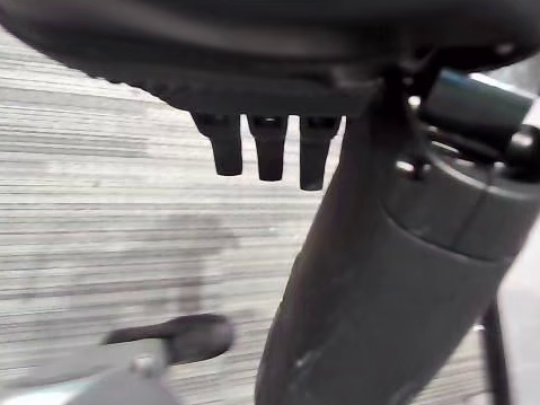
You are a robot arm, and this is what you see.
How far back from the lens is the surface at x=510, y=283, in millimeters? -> 633
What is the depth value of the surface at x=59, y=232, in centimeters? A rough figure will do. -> 57
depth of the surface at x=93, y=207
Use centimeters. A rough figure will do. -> 59
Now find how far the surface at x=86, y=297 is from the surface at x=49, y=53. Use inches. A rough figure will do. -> 23
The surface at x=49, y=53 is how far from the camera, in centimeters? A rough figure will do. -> 6
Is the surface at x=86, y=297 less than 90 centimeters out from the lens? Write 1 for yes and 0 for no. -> 1
